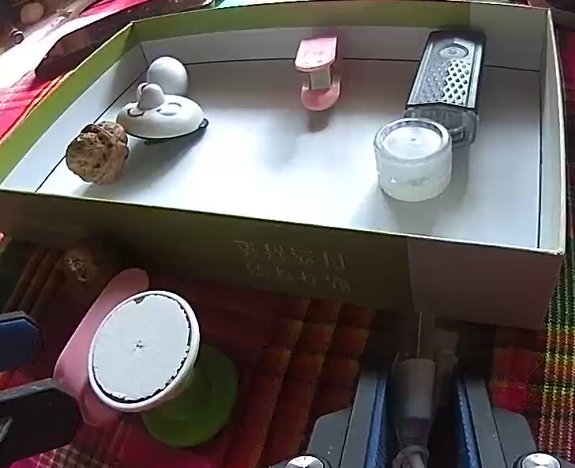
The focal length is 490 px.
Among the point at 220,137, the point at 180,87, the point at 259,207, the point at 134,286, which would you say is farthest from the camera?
the point at 180,87

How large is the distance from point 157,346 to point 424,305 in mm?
74

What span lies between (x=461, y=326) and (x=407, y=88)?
4.94 inches

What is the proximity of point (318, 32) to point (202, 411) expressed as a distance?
191mm

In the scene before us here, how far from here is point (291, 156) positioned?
0.656 feet

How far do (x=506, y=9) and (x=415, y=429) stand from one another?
184 mm

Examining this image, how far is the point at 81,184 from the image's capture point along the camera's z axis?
229 mm

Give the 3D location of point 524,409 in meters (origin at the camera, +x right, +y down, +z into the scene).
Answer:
(0.060, 0.047, 0.111)

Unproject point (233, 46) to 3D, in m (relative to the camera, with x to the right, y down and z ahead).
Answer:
(-0.035, -0.106, 0.264)

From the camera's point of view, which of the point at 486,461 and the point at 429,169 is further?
the point at 429,169

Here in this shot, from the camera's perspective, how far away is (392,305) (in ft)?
0.450

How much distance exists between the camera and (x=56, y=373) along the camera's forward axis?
135 millimetres

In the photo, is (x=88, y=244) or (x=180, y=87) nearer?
(x=88, y=244)

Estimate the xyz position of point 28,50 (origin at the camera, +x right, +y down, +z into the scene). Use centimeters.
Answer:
(-29.6, -19.4, 45.2)

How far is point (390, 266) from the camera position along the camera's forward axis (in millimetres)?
123

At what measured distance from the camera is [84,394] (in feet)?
0.420

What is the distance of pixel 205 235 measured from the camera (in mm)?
144

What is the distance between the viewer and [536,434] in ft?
0.346

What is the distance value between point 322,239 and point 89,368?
7.1cm

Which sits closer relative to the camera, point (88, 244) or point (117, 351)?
point (117, 351)

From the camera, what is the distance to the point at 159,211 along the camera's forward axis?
5.61 inches

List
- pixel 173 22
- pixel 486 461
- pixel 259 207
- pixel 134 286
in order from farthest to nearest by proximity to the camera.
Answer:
1. pixel 173 22
2. pixel 259 207
3. pixel 134 286
4. pixel 486 461

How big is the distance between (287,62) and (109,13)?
0.298m
